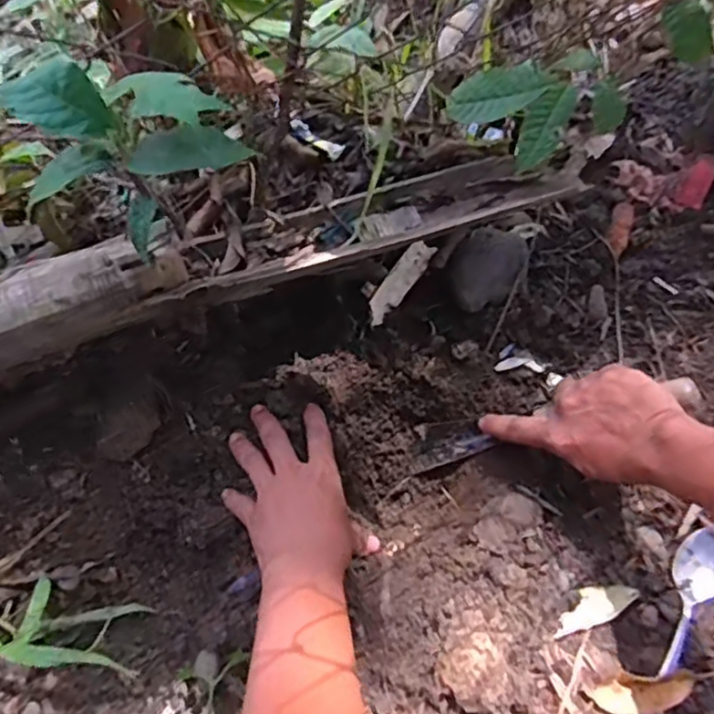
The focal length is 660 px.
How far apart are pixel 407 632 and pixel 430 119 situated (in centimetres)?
40.6

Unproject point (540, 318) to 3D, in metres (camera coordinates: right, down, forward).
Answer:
(0.169, -0.037, 0.593)

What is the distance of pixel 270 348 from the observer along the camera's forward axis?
57.5 cm

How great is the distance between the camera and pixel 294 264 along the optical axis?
48.5 cm

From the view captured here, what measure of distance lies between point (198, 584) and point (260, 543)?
0.093 metres

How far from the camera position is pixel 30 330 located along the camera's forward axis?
0.459 meters

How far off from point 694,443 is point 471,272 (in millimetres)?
232

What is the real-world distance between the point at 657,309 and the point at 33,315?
20.76 inches

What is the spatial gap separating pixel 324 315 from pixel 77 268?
20.4 centimetres

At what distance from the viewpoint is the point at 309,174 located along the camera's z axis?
56.4cm

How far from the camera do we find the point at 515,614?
504 mm

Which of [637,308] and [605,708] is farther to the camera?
[637,308]

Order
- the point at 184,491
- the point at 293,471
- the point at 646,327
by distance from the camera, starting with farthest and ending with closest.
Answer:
1. the point at 646,327
2. the point at 184,491
3. the point at 293,471

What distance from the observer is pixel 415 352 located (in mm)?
586

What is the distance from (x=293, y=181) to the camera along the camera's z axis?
0.571 metres

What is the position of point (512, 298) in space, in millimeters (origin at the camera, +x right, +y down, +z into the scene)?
(142, -55, 590)

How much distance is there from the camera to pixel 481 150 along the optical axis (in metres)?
0.584

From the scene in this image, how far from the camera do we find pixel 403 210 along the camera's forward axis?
52.6 cm

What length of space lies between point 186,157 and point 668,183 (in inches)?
20.63

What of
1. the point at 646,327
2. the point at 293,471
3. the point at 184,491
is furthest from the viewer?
the point at 646,327

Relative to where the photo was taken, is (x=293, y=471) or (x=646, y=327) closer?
(x=293, y=471)

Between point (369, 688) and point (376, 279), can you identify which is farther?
point (376, 279)

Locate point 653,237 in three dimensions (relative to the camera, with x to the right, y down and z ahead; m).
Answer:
(0.303, -0.123, 0.647)
